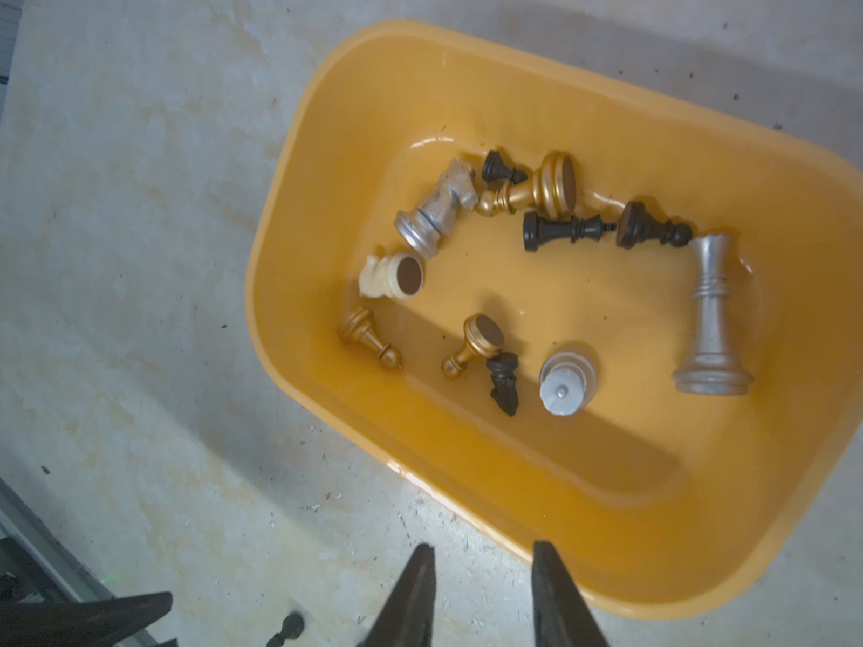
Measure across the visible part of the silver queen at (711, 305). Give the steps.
Actual size ≈ 6.6 cm
Opposite edges: (711, 233), (711, 394)
Size in the image = 394 - 233 = 161 px
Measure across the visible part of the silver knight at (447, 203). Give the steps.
Actual size ≈ 4.7 cm
Opposite edges: (408, 243), (472, 179)
Size in the image = √((472 - 408)² + (243 - 179)²) = 91 px
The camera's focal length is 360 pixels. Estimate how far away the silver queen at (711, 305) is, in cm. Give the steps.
Depth = focal length × actual size / size in the image = 360 × 6.6 / 161 = 14.8 cm
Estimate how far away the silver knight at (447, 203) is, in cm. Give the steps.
Depth = focal length × actual size / size in the image = 360 × 4.7 / 91 = 18.6 cm
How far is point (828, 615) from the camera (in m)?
0.169
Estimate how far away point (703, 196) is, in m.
0.159
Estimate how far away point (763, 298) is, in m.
0.169
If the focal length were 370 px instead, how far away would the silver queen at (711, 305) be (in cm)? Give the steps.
Depth = focal length × actual size / size in the image = 370 × 6.6 / 161 = 15.2 cm
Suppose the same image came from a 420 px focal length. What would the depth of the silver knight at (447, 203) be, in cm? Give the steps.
Depth = focal length × actual size / size in the image = 420 × 4.7 / 91 = 21.7 cm
